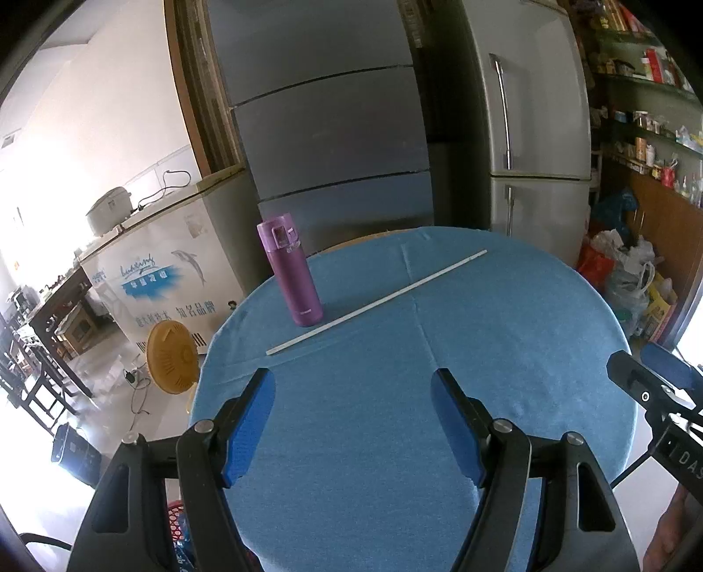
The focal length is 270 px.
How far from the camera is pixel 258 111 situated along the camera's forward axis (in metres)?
0.628

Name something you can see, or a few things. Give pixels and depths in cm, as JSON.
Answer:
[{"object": "white chest freezer", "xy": [166, 273], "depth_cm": 103.3}]

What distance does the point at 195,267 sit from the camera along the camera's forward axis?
102.2 centimetres

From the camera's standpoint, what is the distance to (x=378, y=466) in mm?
292

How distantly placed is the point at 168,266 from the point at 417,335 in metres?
1.118

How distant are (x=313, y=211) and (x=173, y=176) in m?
1.135

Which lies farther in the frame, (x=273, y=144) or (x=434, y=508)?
(x=273, y=144)

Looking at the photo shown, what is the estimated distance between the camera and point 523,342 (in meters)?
0.388

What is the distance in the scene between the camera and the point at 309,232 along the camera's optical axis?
0.891 meters

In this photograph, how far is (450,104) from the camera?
950 millimetres

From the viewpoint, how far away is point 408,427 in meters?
0.328

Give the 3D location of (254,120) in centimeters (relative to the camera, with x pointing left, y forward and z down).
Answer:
(29.5, 64.6, -55.2)

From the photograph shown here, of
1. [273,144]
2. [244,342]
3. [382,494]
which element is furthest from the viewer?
[273,144]

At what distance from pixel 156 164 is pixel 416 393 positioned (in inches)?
76.15

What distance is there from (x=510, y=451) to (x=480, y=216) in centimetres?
113.1

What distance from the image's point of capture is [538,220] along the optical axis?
0.818 metres

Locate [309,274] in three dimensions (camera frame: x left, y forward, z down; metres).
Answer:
(0.079, 0.495, -0.050)

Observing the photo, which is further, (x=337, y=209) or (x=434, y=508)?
(x=337, y=209)
